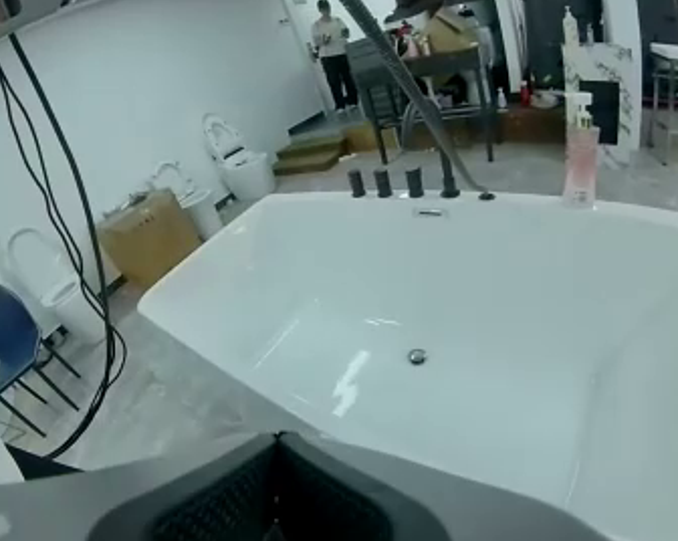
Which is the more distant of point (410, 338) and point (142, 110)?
point (142, 110)
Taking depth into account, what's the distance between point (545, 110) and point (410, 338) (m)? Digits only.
2.35
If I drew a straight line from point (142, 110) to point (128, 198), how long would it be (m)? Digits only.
0.92
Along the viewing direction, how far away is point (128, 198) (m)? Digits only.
2.28
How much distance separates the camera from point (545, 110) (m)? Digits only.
2.14
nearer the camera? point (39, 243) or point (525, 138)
point (39, 243)
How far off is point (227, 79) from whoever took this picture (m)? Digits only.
3.08
